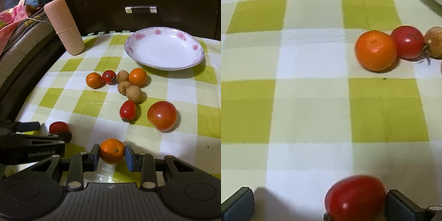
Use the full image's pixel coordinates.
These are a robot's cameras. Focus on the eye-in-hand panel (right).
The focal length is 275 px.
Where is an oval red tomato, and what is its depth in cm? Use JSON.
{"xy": [354, 201], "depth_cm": 13.4}
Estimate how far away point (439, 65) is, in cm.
21.1
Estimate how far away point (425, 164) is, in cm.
17.2
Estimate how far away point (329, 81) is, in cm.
20.5
